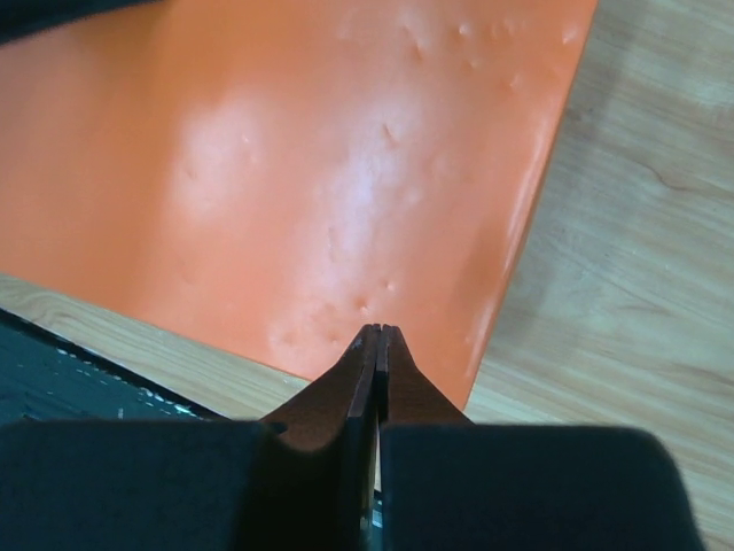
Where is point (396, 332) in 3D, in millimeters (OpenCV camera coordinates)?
(8, 16, 137)

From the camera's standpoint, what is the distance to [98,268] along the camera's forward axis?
25.1cm

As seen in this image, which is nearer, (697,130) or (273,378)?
(697,130)

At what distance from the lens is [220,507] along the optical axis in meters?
0.03

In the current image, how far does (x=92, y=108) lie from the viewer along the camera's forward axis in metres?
0.23

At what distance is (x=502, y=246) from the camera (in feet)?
0.63

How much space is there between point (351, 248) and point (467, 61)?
0.09m

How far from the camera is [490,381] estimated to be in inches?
11.42

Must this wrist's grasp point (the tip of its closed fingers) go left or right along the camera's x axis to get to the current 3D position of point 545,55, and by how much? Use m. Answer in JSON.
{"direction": "right", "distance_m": 0.059}

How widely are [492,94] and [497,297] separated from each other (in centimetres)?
7.9

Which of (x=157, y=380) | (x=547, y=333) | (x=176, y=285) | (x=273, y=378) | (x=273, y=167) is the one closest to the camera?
(x=273, y=167)

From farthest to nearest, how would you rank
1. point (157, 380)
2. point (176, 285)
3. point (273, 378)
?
1. point (157, 380)
2. point (273, 378)
3. point (176, 285)

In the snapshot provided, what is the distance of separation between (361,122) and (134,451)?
7.12 inches

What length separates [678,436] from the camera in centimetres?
27.1

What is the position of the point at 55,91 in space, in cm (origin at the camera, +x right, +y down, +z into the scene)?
(-14.2, -8.4, 23.4)

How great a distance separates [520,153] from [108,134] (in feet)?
0.60

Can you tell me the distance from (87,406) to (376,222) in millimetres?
290

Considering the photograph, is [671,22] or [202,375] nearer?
[671,22]

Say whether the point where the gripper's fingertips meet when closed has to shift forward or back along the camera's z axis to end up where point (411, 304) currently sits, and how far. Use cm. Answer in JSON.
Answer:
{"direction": "forward", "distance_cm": 6.1}

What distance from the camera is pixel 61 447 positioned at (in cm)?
3.4

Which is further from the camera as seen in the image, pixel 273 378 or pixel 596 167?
pixel 273 378

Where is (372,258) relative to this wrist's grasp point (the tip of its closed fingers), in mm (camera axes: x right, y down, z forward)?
(-2, -26, 61)

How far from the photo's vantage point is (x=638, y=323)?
0.853 ft

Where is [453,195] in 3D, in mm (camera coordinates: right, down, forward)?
(35, -32, 194)

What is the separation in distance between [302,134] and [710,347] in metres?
0.24

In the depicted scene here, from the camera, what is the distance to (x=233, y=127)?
215mm

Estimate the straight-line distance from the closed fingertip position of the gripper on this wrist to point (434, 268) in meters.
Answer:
0.06
